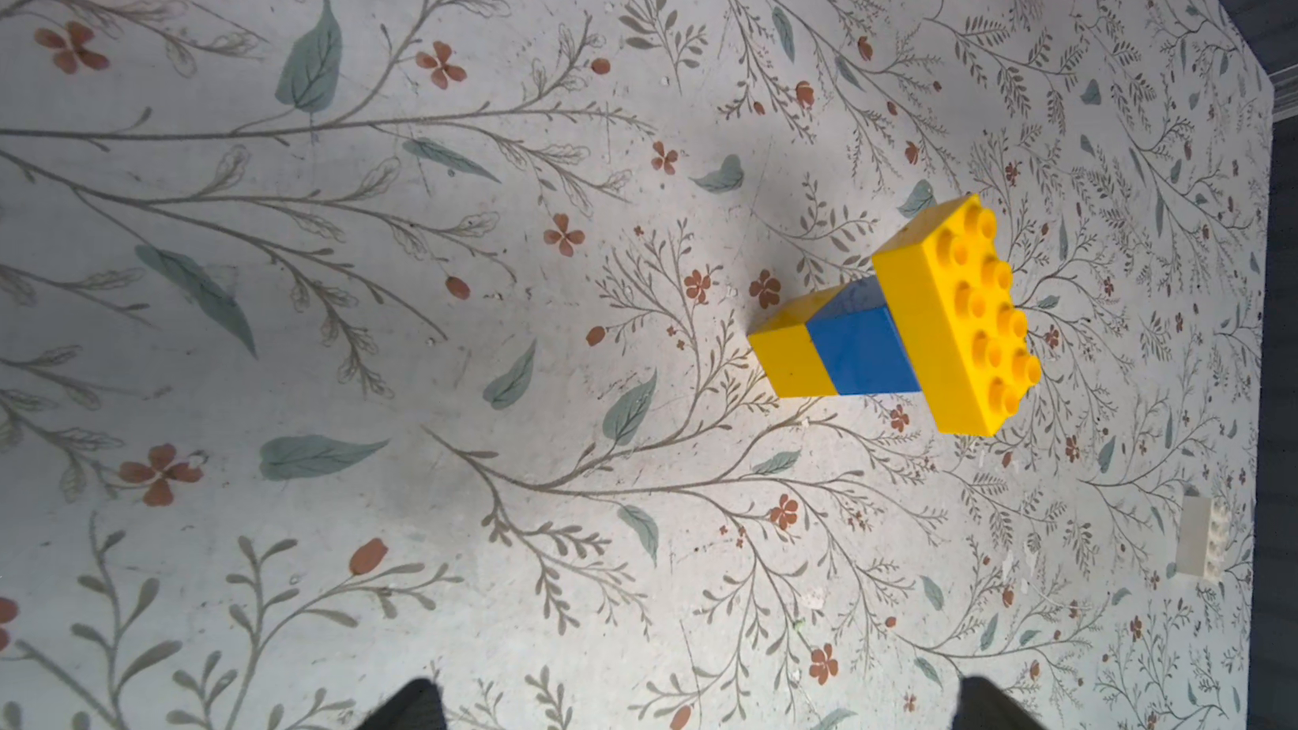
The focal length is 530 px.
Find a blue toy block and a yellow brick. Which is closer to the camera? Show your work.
Blue toy block: pixel (855, 338), depth ≈ 18.6 cm
Yellow brick: pixel (945, 276), depth ≈ 15.2 cm
Compare the depths: 15.2 < 18.6
Closer to the camera: yellow brick
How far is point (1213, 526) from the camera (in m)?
0.444
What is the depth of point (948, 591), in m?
0.303
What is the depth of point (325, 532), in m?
0.159
